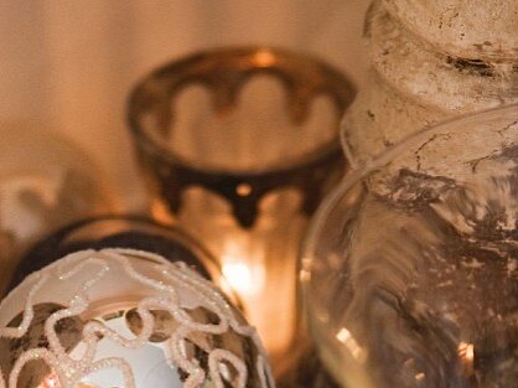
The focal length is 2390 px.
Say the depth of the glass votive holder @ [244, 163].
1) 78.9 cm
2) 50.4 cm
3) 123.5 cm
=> 1
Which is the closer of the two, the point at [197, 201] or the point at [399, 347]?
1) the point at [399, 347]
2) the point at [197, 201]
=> 1
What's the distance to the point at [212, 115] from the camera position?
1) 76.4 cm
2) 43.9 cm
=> 1
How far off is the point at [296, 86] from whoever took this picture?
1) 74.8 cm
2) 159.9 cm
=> 1
